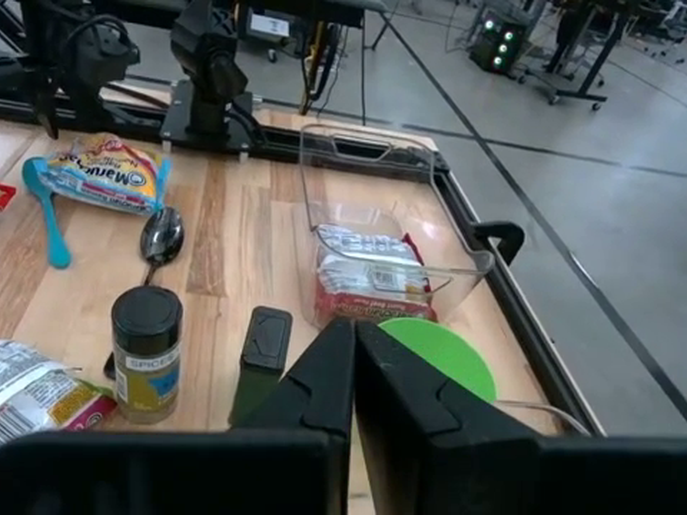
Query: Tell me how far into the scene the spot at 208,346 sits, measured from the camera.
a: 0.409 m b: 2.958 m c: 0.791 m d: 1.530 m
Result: a
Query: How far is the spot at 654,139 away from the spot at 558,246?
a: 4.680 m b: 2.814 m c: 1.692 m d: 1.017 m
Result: b
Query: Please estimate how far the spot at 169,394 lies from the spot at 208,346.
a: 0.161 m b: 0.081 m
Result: b
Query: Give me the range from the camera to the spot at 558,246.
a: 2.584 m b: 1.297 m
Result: a
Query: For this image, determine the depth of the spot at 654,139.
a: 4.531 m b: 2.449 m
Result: a
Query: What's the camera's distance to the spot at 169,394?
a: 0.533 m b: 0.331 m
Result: b
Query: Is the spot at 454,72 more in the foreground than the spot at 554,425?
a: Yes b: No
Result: b
